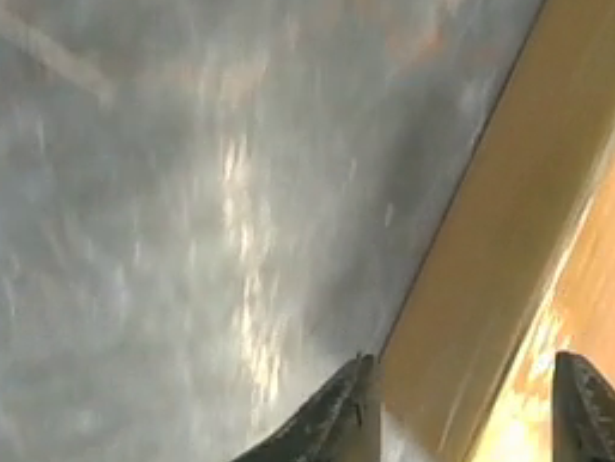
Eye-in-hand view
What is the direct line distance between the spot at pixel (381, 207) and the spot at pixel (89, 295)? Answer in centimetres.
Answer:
7.5 centimetres
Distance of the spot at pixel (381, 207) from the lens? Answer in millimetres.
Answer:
247 millimetres
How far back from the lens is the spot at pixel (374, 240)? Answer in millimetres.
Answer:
248 millimetres
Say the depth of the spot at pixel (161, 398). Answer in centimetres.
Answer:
23.8 centimetres
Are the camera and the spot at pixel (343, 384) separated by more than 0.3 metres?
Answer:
no
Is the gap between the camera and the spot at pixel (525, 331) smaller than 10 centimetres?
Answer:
no
